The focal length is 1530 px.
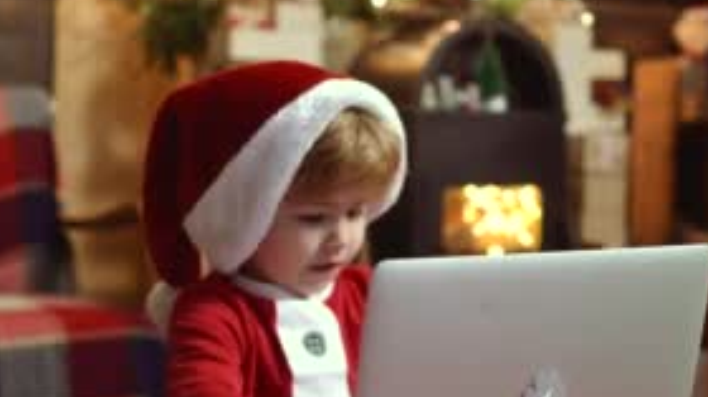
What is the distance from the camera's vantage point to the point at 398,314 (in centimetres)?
99

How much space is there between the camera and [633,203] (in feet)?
15.1

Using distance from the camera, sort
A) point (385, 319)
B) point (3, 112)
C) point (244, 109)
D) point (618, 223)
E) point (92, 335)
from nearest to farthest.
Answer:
point (385, 319) < point (244, 109) < point (92, 335) < point (3, 112) < point (618, 223)

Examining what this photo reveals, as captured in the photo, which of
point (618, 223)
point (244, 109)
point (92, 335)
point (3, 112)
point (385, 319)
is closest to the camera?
point (385, 319)

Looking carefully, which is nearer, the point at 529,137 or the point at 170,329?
the point at 170,329

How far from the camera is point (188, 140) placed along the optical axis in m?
1.44

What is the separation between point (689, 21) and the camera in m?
4.65

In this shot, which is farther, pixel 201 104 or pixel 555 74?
pixel 555 74

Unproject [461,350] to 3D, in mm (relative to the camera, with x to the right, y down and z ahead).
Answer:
(72, 102, 1032)

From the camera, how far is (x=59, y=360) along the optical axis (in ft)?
9.67

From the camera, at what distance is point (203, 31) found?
12.0ft

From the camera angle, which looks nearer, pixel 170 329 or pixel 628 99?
pixel 170 329

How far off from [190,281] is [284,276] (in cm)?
12

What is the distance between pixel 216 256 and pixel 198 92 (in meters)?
0.16

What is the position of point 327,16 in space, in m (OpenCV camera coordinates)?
(-0.06, -0.45, 3.76)

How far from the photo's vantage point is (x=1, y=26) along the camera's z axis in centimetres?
376

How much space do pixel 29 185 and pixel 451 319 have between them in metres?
2.62

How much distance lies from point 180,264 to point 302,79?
0.77 ft

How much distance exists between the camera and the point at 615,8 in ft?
15.3

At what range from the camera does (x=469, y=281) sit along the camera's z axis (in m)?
1.02

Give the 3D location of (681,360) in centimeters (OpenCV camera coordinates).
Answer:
(26, 13, 119)

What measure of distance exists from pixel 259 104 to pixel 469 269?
0.42 meters

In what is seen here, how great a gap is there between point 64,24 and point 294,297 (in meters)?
2.50
